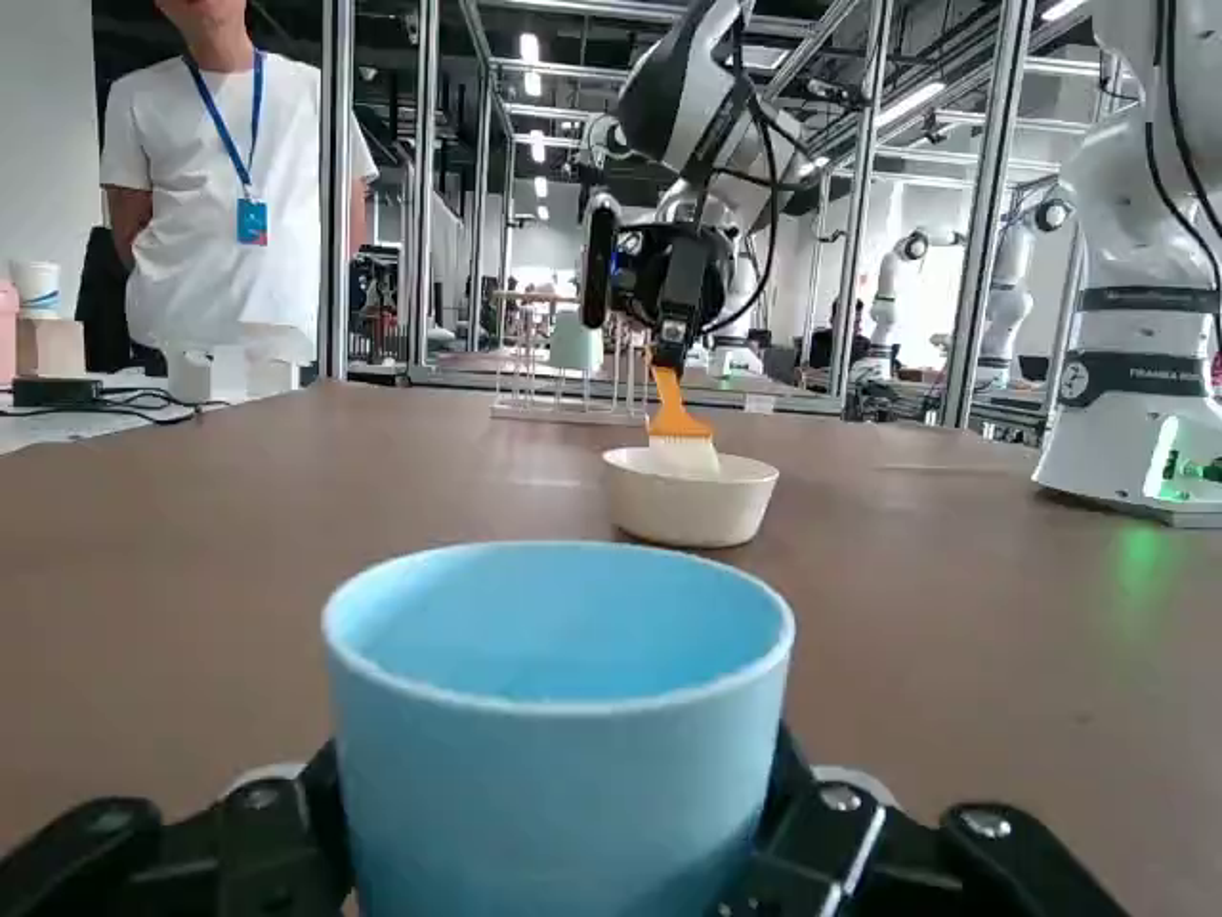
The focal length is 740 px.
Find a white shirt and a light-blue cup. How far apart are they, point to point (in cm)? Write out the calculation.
White shirt: at (205, 291), depth ≈ 151.5 cm
Light-blue cup: at (558, 711), depth ≈ 8.4 cm
Gap across the image ≈ 92.4 cm
Depth gap = 151.5 − 8.4 = 143.1 cm
Straight-line distance = √(gap across the image² + depth gap²) = √(92.4² + 143.1²) = 170.3 cm
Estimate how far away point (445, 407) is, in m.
1.11
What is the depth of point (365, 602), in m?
0.12
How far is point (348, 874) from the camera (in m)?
0.12
